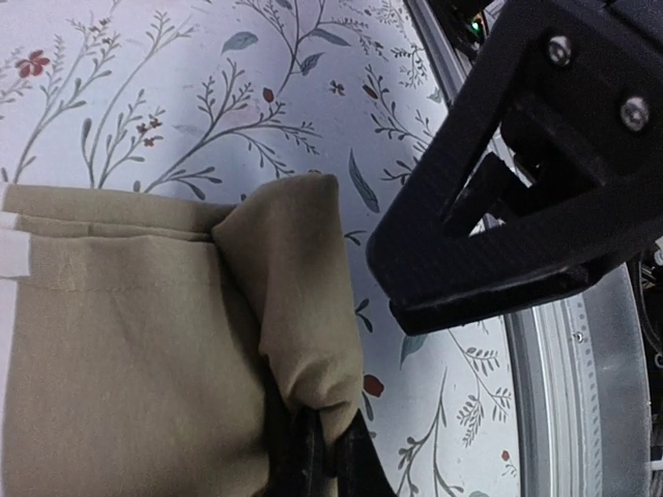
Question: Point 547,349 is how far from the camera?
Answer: 20.9 centimetres

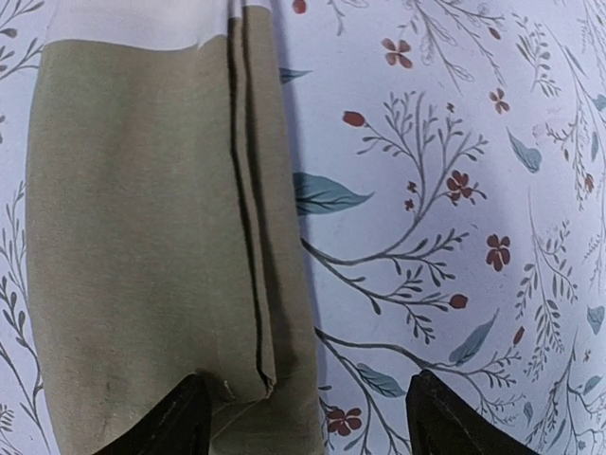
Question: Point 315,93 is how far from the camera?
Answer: 10.5 centimetres

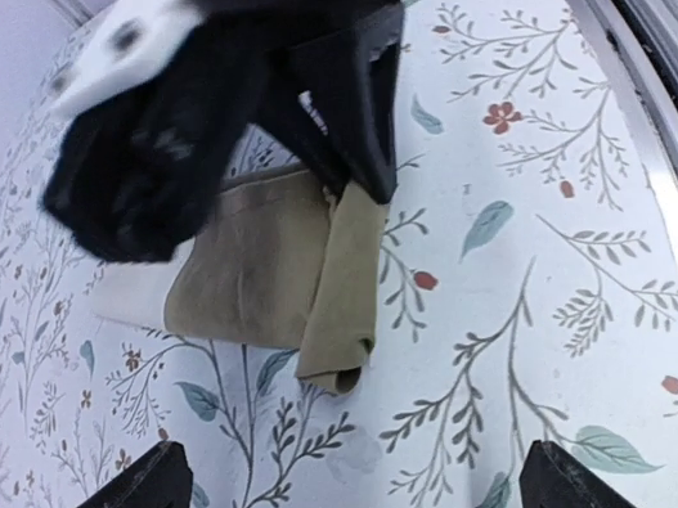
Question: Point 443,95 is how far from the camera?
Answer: 20.7 centimetres

